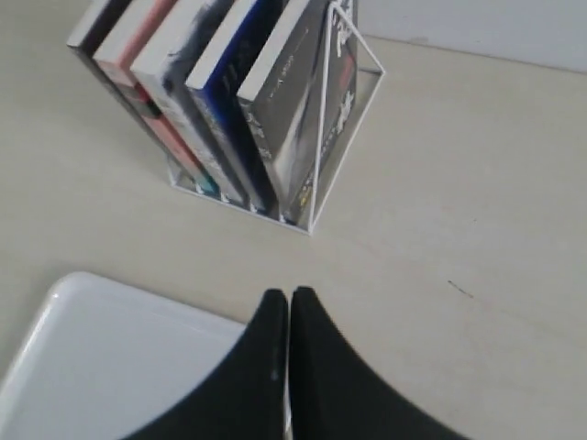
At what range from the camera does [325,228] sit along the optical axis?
0.420 metres

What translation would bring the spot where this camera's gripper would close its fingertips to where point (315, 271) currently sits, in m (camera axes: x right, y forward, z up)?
(0.022, 0.286, -0.032)

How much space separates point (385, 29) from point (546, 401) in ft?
1.204

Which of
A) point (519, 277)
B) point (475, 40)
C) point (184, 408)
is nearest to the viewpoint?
point (184, 408)

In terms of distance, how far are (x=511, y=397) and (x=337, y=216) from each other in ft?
0.644

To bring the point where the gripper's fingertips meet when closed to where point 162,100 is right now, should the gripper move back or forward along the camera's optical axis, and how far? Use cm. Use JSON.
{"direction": "forward", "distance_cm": 15.4}

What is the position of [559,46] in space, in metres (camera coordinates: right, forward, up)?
(0.237, 0.405, 0.138)

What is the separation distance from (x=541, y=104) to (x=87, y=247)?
0.463 metres

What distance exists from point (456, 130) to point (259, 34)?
23.8cm

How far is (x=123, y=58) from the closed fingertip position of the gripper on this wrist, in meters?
0.213

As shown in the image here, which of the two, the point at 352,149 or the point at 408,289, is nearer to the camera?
the point at 408,289

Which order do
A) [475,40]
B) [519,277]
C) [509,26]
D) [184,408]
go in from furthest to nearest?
[475,40] → [509,26] → [519,277] → [184,408]

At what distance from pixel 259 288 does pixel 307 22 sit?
239mm

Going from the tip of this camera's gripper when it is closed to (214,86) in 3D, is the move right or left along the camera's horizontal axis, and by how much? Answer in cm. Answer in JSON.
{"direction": "left", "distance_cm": 4.3}

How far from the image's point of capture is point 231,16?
266mm

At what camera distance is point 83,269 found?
454 mm

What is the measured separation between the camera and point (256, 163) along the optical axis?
0.334m

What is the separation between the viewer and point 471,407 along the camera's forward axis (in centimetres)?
34.1

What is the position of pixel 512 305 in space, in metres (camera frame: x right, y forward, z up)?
(0.176, 0.363, -0.083)

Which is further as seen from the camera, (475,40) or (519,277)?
(475,40)

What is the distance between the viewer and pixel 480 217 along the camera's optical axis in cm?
39.6

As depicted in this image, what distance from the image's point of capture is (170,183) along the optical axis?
0.475 m

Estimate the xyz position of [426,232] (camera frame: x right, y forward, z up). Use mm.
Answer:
(120, 400, -28)

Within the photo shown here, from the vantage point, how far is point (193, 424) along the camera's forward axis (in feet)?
0.200

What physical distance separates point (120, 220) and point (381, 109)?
0.291 m

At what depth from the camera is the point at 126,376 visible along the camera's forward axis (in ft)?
1.312

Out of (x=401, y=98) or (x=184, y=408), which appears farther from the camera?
(x=401, y=98)
